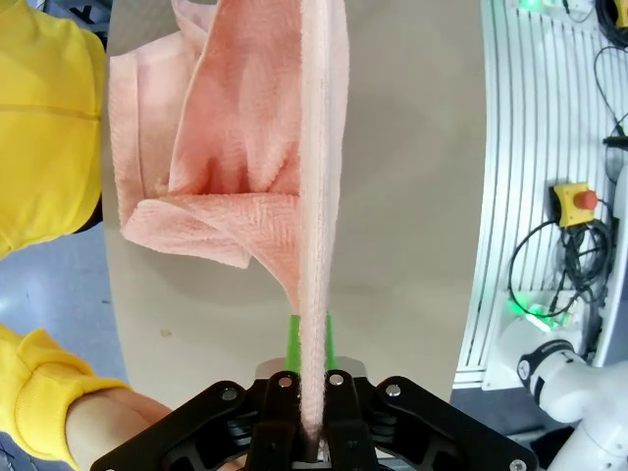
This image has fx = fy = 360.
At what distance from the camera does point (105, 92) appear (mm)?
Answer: about 477 mm
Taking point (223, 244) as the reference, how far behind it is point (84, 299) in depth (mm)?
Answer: about 1072 mm
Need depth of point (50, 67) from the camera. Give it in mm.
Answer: about 354 mm
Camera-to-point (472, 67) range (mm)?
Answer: about 444 mm
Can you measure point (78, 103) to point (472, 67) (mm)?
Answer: about 590 mm
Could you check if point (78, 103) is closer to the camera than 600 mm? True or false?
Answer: true
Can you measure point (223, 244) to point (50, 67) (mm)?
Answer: about 364 mm
